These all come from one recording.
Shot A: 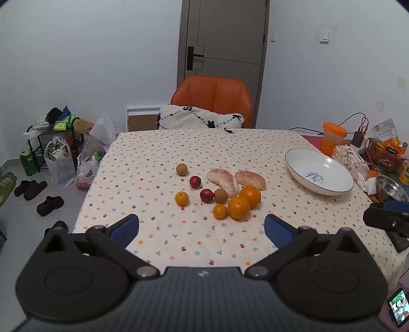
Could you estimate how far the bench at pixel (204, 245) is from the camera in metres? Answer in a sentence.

The bench at pixel (204, 245) lies at roughly 0.267 meters from the camera.

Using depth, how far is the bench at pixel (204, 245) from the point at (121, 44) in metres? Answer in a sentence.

The direct distance between the bench at pixel (204, 245) and the point at (121, 44) works out to 1.784 meters.

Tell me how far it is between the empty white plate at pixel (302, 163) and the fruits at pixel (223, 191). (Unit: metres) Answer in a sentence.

Going straight from the empty white plate at pixel (302, 163) to the fruits at pixel (223, 191) covers 0.281 meters.

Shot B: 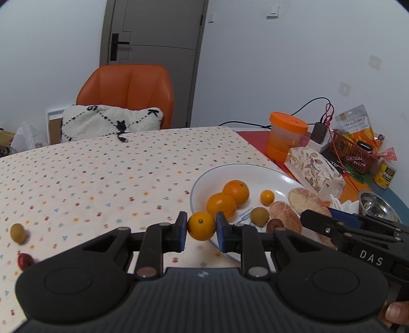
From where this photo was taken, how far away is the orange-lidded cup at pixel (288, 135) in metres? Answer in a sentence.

In camera coordinates, the orange-lidded cup at pixel (288, 135) has a depth of 0.411 meters.

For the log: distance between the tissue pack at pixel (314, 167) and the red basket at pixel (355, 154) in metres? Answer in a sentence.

The segment joining the tissue pack at pixel (314, 167) and the red basket at pixel (355, 154) has a length of 0.354 meters.

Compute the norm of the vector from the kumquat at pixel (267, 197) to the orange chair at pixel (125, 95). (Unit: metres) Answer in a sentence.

The segment joining the kumquat at pixel (267, 197) and the orange chair at pixel (125, 95) has a length of 0.797 meters.

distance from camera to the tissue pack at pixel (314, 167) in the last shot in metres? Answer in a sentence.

The estimated depth of the tissue pack at pixel (314, 167) in the last shot from the camera is 0.332 meters.

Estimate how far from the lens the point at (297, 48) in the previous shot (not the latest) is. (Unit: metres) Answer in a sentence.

The distance between the camera and the point at (297, 48) in the previous shot (not the latest) comes out to 1.156 meters.

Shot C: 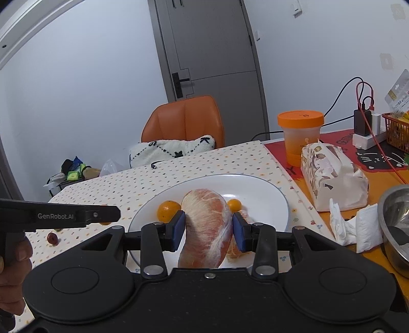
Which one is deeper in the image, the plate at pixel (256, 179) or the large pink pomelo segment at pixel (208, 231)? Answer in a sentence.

Of the large pink pomelo segment at pixel (208, 231) and the plate at pixel (256, 179), the one sitting further away is the plate.

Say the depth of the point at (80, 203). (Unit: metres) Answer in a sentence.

The range from the camera to the point at (80, 203) is 0.408 meters.

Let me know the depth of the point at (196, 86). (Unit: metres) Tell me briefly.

The depth of the point at (196, 86) is 1.574 meters.

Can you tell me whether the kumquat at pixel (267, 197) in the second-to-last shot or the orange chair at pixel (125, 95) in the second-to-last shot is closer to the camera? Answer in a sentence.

For the kumquat at pixel (267, 197) in the second-to-last shot versus the orange chair at pixel (125, 95) in the second-to-last shot, closer to the camera is the kumquat.

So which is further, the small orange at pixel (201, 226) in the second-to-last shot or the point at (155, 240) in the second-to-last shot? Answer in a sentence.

Looking at the small orange at pixel (201, 226) in the second-to-last shot and the point at (155, 240) in the second-to-last shot, the one further back is the small orange at pixel (201, 226) in the second-to-last shot.

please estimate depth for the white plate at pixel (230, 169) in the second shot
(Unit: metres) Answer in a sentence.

The z-distance from the camera to the white plate at pixel (230, 169) in the second shot is 0.311 meters.

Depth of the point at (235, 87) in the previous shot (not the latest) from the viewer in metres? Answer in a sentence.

The distance between the lens and the point at (235, 87) in the previous shot (not the latest) is 1.211 meters.

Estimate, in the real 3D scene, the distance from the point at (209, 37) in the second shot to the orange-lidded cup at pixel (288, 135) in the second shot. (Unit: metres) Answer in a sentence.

The vector from the point at (209, 37) in the second shot to the orange-lidded cup at pixel (288, 135) in the second shot has a length of 1.401 meters.

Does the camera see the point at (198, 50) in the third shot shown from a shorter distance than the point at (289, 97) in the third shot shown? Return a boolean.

False

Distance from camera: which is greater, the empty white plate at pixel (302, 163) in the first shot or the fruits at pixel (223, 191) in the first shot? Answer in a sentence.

Of the empty white plate at pixel (302, 163) in the first shot and the fruits at pixel (223, 191) in the first shot, the camera is farther from the empty white plate.

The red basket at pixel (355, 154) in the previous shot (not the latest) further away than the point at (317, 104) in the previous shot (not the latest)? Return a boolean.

False

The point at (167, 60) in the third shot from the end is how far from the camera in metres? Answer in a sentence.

Relative to the camera, the point at (167, 60) in the third shot from the end sits at a depth of 1.502 meters.

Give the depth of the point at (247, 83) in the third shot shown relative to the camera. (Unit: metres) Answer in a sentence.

The camera is separated from the point at (247, 83) in the third shot shown by 1.598 meters.

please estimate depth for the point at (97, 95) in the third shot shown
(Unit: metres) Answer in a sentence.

The distance from the camera to the point at (97, 95) in the third shot shown is 1.503 meters.

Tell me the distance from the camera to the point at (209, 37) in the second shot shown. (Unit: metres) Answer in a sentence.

The depth at the point at (209, 37) in the second shot shown is 1.325 meters.

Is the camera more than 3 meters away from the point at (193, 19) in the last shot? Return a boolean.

False

